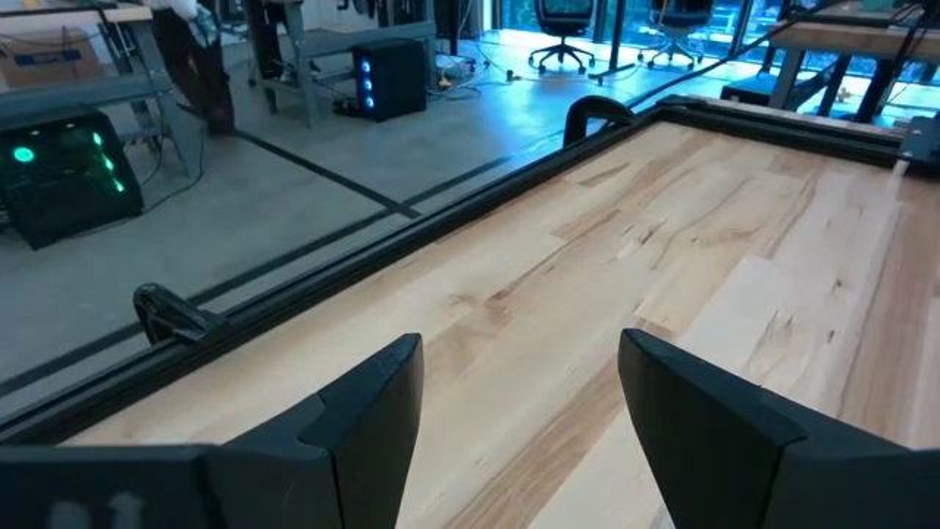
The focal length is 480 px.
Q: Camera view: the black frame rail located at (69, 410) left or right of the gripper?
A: Left
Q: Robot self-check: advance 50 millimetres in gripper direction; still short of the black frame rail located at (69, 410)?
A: Yes
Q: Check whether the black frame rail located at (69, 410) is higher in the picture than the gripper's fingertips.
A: No
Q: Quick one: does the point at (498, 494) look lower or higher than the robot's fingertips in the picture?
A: Lower
